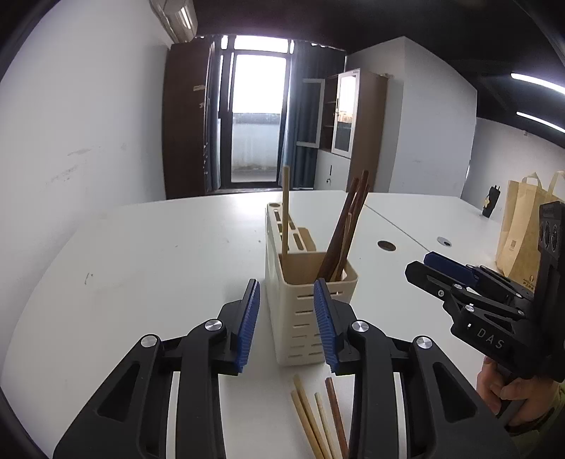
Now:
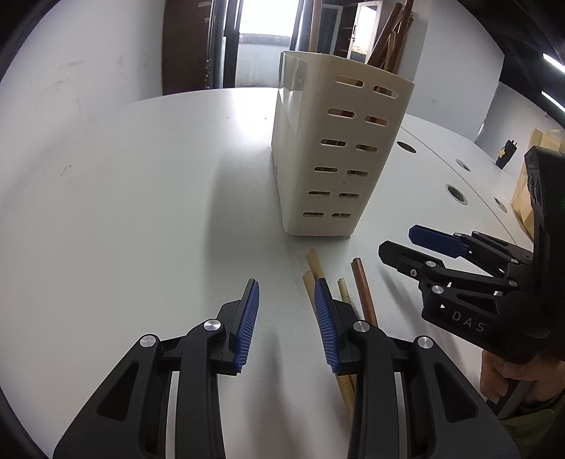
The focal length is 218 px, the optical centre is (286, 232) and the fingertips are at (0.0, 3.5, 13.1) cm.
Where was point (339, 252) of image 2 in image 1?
[317, 373]
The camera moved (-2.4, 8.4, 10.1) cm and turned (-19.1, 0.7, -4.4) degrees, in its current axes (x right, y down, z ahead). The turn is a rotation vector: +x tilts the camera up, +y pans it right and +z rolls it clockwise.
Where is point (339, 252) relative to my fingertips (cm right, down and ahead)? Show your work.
In image 1: (317, 373)
Lens distortion: noticeable, but triangulation still works here
With the camera's turn undone = (317, 373) rotated by (19.1, -0.7, 4.4) degrees = (303, 287)
Disparity in x = 303 - 339 = -36 px
Pixels from centre = 303 - 286 = 17 px
Depth = (focal length * move right - pixels from centre * move ahead) / disparity = (218 * (-2.4) - 17 * 10.1) / (-36) = (-523.2 - 171.7) / (-36) = -694.9 / (-36) = 19.3 cm
Right of the camera = (x - centre x) * depth / focal length = (339 - 286) * 19.3 / 218 = 4.7 cm
Down from the camera = (y - centre y) * depth / focal length = (252 - 232) * 19.3 / 218 = 1.8 cm
From the fingertips = (right, down, depth) - fingertips = (4.7, 1.8, 19.3) - (0.0, 3.5, 13.1) = (4.7, -1.7, 6.2) cm
Is that point where the fingertips would close? no
